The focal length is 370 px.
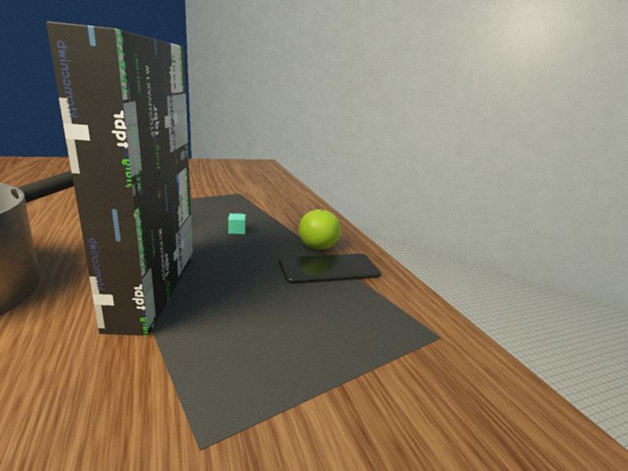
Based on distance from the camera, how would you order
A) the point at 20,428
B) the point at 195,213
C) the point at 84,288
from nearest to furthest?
1. the point at 20,428
2. the point at 84,288
3. the point at 195,213

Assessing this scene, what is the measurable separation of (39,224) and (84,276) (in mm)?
232

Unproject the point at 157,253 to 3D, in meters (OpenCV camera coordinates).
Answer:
(-0.178, 0.020, 0.420)

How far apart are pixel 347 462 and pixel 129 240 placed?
0.281m

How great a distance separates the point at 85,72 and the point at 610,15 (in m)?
2.653

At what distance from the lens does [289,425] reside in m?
0.321

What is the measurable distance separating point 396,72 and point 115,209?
2.681 metres

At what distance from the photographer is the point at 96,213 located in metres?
0.349

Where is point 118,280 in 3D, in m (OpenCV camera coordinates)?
(-0.200, 0.046, 0.378)

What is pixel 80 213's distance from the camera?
34.8cm

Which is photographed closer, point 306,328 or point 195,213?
point 306,328

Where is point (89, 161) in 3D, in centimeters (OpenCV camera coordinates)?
(-20.1, -6.6, 33.0)

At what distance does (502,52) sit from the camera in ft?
7.463

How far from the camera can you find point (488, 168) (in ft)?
8.215

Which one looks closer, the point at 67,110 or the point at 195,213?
the point at 67,110

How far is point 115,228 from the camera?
0.356 m

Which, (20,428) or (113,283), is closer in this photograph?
(20,428)

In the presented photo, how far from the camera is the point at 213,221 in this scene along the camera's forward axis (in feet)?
2.391

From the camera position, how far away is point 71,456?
0.915 feet

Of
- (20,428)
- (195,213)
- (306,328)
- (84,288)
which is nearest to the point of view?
(20,428)

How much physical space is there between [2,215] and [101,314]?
0.154 metres

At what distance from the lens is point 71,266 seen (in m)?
0.529

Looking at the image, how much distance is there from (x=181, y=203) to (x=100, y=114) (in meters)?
0.200
